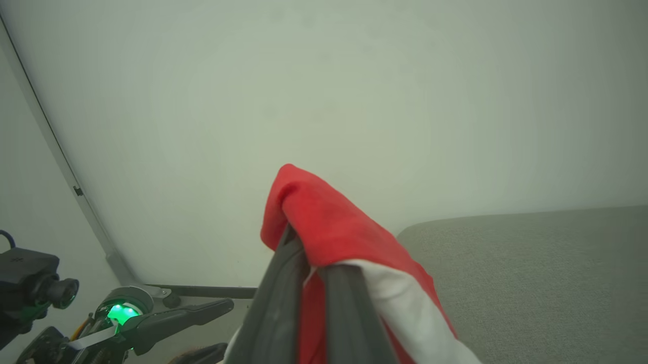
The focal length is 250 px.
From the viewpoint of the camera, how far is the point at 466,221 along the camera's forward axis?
0.578m

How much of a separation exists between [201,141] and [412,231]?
0.619 meters

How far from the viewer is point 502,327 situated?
0.312 metres

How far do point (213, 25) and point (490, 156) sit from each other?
2.232 ft

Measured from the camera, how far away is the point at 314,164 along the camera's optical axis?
647mm

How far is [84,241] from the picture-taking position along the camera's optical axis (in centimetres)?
82.8

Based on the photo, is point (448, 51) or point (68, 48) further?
point (68, 48)

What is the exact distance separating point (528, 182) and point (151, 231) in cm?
115.9

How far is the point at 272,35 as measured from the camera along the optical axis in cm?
53.3

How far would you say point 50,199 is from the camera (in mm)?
740

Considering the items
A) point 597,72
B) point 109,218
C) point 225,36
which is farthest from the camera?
point 109,218

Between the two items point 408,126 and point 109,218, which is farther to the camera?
point 109,218

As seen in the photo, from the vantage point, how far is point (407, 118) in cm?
54.5

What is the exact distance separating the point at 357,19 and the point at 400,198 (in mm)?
403

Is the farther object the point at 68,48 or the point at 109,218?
the point at 109,218

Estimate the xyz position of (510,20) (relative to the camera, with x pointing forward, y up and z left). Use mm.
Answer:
(427, 321, -331)

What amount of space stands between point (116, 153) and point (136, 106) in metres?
0.214

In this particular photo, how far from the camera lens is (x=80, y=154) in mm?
819

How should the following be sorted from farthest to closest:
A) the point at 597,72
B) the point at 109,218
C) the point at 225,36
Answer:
the point at 109,218
the point at 225,36
the point at 597,72

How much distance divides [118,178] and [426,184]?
0.987 m

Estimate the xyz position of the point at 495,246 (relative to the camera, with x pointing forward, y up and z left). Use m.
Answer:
(0.464, -0.087, -0.323)

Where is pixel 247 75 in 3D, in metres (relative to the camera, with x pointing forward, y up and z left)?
(0.585, 0.296, 0.182)

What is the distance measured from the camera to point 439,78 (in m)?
0.497
